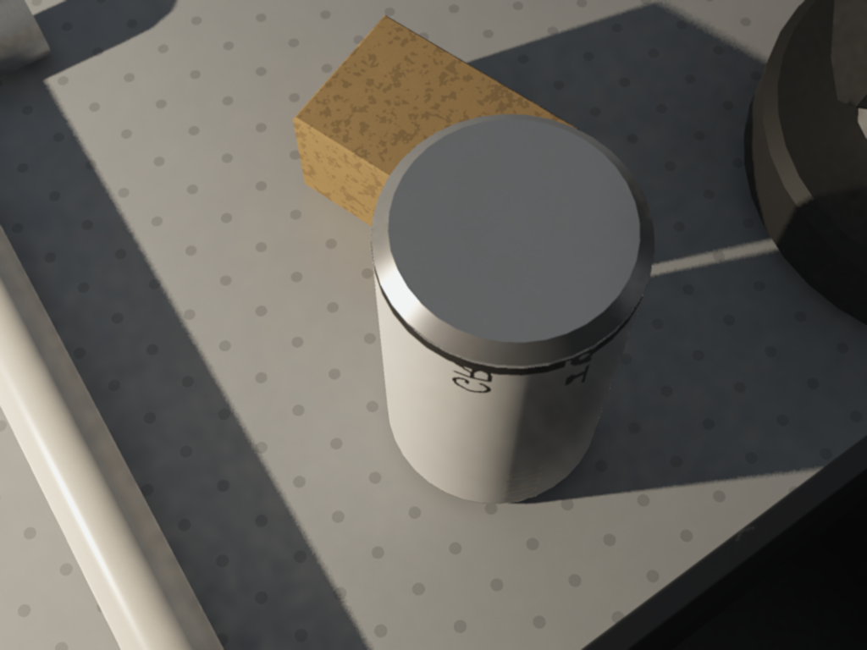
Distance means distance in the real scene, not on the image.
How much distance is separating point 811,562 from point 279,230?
20.1 cm

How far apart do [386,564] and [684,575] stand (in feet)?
0.60

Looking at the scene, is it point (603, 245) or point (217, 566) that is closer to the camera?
point (603, 245)

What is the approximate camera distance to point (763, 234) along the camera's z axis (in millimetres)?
429

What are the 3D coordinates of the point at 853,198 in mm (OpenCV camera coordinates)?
(130, -39, 394)

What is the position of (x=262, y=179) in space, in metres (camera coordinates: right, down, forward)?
(-0.059, -0.050, 0.438)

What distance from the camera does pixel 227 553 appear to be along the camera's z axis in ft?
1.26

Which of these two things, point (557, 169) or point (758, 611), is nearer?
point (557, 169)

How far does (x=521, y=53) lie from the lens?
1.503 ft

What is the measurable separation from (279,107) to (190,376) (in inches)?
4.12

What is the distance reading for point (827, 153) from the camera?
1.315 feet

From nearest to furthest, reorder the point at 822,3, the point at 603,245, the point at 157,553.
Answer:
the point at 603,245 < the point at 157,553 < the point at 822,3

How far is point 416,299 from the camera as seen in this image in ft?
0.94

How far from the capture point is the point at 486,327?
0.28 m

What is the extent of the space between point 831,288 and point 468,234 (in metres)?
0.17

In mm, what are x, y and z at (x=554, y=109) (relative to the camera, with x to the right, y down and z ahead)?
(43, -76, 449)

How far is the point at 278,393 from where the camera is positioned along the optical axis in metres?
0.41

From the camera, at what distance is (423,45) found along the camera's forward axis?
0.41 m

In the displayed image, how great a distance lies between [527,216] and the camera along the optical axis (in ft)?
0.96

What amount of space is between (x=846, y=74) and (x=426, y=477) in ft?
0.55

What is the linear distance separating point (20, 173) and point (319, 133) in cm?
11.5

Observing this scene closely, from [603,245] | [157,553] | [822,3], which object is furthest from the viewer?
[822,3]
